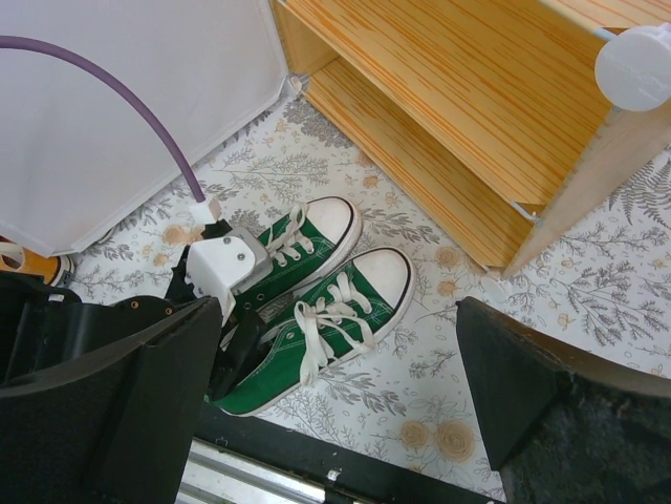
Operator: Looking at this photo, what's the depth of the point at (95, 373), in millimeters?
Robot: 78 millimeters
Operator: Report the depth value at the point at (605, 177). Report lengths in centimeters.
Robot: 34.5 centimeters
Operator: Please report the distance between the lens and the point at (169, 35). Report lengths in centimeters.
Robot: 42.7 centimeters
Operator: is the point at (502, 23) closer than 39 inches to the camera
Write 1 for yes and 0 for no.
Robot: 1
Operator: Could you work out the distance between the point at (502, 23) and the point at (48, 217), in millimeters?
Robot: 539 millimeters
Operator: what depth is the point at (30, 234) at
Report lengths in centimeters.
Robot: 46.5 centimeters
